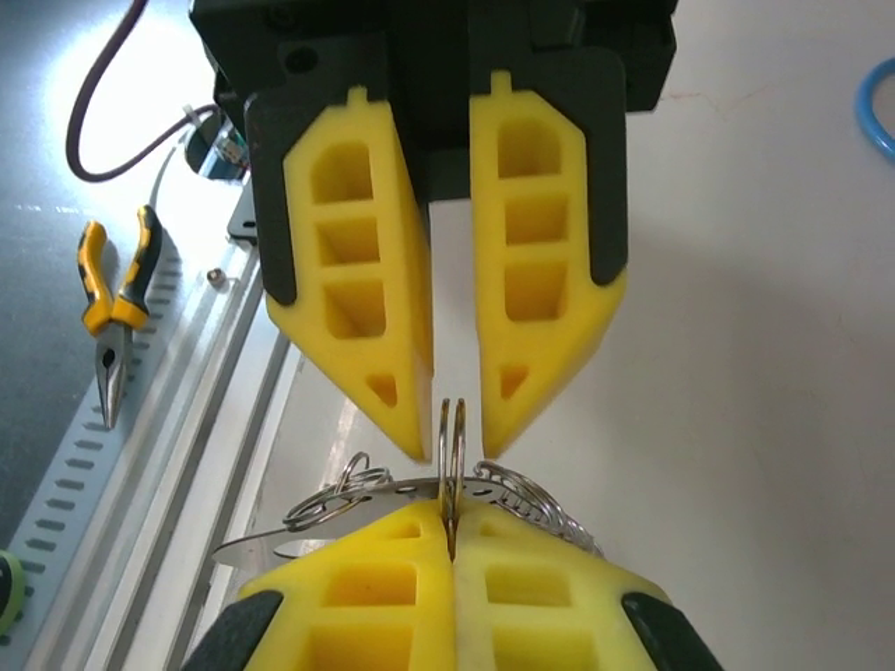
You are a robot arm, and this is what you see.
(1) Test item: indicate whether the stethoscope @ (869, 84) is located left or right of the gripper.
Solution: Right
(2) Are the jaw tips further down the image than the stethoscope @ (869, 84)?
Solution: Yes
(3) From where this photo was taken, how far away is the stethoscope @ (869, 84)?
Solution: 37.1 cm
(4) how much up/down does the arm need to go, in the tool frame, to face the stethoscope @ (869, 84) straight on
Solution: Up by 5.8 cm
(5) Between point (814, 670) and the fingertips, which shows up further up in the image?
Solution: The fingertips
